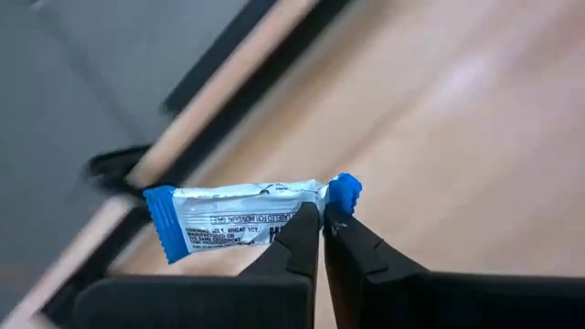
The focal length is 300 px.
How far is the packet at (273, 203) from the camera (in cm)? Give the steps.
Actual size ≈ 7.7 cm
Opposite edges: (155, 227), (360, 186)
Size in pixels = √((360 − 155)² + (227 − 186)²) = 209 px
Distance from the camera = focal length × actual size ÷ size in pixels = 300 × 7.7 ÷ 209 = 11.1 cm
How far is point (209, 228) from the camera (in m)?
0.110
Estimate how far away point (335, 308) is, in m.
0.084
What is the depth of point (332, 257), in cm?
8.5
